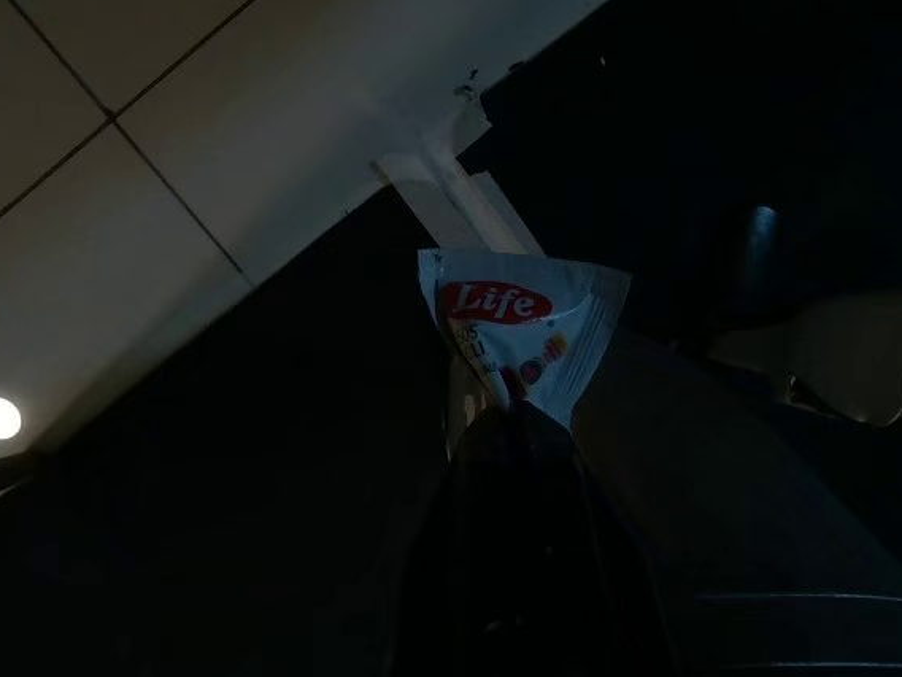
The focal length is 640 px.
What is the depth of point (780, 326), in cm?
45.7
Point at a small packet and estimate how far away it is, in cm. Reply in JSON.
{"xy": [531, 320], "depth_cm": 11.9}
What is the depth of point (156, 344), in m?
0.549
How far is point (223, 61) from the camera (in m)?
0.493
